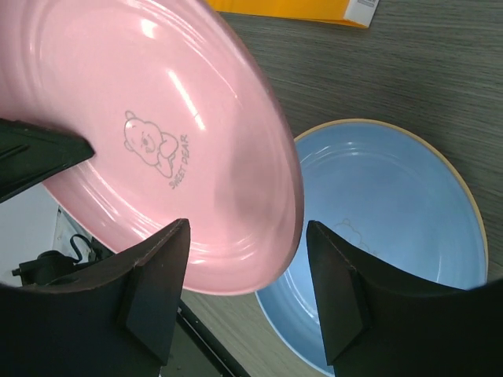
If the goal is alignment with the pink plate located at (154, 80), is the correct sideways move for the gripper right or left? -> left
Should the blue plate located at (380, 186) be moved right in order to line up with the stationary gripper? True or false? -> false
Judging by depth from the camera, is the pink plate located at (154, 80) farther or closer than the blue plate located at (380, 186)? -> closer
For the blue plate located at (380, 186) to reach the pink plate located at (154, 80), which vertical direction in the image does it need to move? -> up
